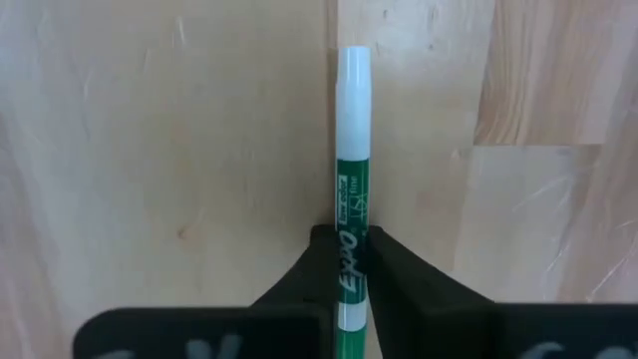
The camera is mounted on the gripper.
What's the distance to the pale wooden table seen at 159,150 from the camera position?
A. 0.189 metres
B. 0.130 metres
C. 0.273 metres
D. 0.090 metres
D. 0.090 metres
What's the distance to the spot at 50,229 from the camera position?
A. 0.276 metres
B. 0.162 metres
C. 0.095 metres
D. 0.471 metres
C. 0.095 metres
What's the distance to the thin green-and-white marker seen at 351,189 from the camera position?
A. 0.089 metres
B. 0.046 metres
A. 0.089 metres
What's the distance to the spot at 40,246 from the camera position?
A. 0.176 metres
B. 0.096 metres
B. 0.096 metres
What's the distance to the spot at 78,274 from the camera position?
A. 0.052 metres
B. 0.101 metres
B. 0.101 metres
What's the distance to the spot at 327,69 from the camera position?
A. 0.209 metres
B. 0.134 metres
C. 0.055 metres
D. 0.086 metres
D. 0.086 metres
